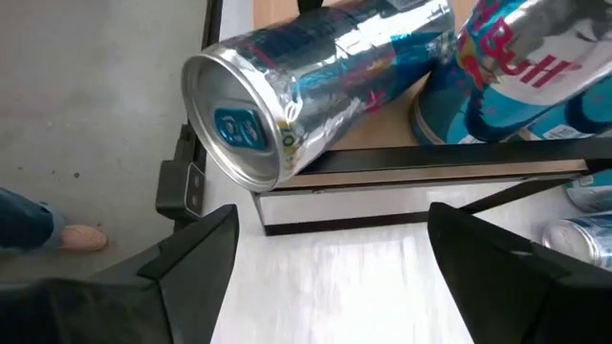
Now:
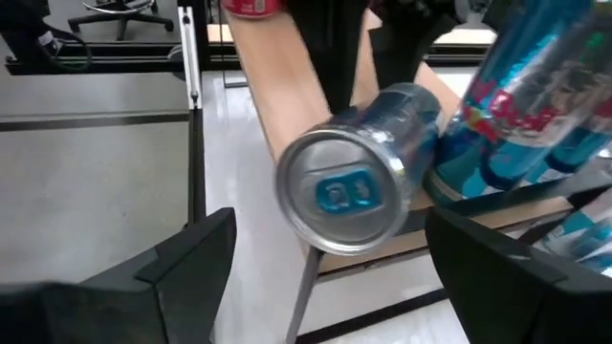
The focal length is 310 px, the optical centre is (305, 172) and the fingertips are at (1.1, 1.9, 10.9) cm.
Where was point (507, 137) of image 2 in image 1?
[494, 84]
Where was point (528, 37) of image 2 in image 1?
out of view
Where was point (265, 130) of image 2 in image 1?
[254, 14]
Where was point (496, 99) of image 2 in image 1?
[495, 32]
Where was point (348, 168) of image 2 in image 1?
[239, 104]
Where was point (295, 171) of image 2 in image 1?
[203, 89]
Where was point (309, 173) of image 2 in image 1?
[212, 96]
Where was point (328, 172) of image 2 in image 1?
[223, 102]
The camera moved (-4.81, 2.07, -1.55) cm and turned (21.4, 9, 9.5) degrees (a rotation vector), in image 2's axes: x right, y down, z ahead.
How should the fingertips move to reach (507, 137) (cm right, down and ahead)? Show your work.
Same point in image 1: (494, 84)
Lens distortion: small
With the camera's turn undone = (494, 84) rotated by (-21.4, -9, -9.5) degrees = (420, 181)
Disparity in x = 420 − 507 = -87 px
Pixels from centre = 420 − 305 = 115 px
Depth = (focal length × move right − pixels from centre × move ahead) / disparity = (310 × (-4.81) − 115 × (-1.55)) / (-87) = (-1491.1 − (-178.25)) / (-87) = -1312.85 / (-87) = 15.1 cm
Right of the camera ≈ 10.0 cm
Down from the camera ≈ -1.7 cm
From the fingertips = (right, down, depth) − fingertips = (10.0, -1.7, 15.1) − (1.1, 1.9, 10.9) = (8.9, -3.6, 4.2) cm
Between the fingers? no
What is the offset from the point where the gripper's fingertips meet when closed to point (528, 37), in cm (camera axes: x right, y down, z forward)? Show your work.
Same point in image 1: out of view, so can't triangulate
Depth by eye ≈ 12.8 cm
Right of the camera ≈ 9.4 cm
Down from the camera ≈ -5.6 cm
From the fingertips = (right, down, depth) − fingertips = (9.4, -5.6, 12.8) − (1.1, 1.9, 10.9) = (8.3, -7.5, 1.9) cm
Between the fingers? no
